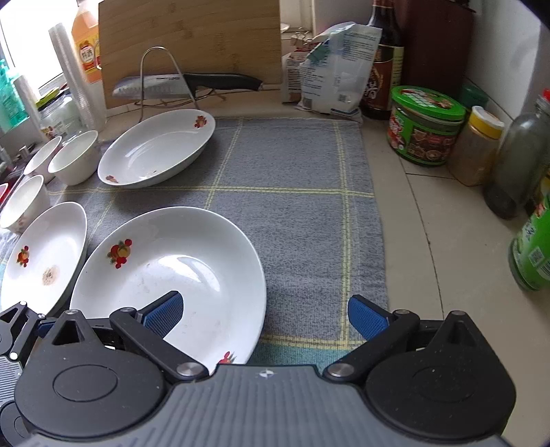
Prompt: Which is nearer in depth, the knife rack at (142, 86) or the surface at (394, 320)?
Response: the surface at (394, 320)

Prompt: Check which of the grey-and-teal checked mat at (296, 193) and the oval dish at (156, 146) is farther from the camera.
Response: the oval dish

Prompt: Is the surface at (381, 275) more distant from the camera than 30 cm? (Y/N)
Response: N

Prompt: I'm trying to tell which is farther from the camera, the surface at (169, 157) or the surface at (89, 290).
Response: the surface at (169, 157)

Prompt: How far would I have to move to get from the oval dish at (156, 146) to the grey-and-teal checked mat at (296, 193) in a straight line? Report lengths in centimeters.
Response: 23.3 cm

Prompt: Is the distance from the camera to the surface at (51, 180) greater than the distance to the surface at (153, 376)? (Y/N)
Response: Y

